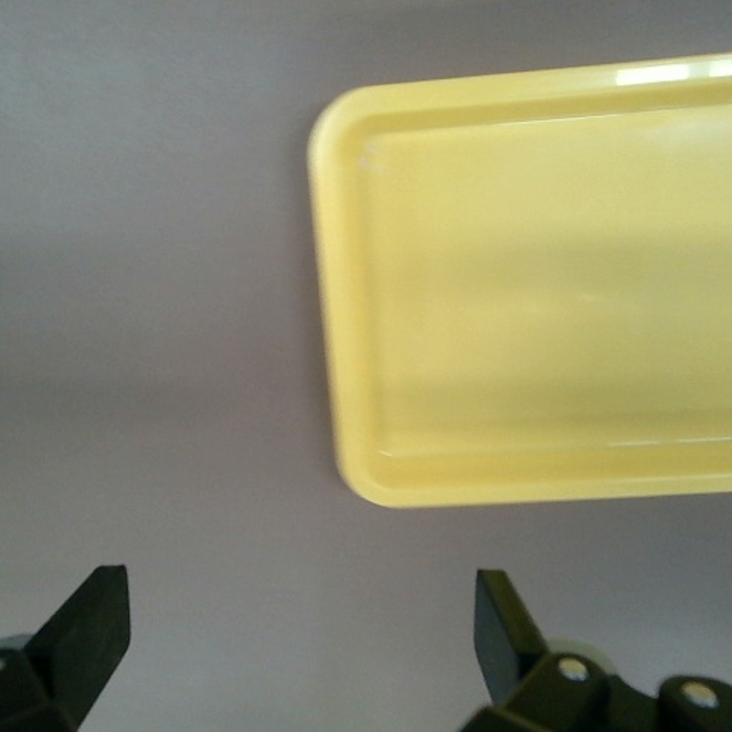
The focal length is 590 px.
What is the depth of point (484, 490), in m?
0.399
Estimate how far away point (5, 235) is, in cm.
38.2
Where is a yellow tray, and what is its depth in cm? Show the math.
Pixel: (572, 273)
Opposite edges: (566, 68), (593, 498)
Size in the image = sqrt((593 - 566)**2 + (498 - 68)**2) = 431 px
Actual size ~ 26.5 cm
Distance = focal length * actual size / size in the image = 590 * 26.5 / 431 = 36.3 cm
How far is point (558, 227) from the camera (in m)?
0.362
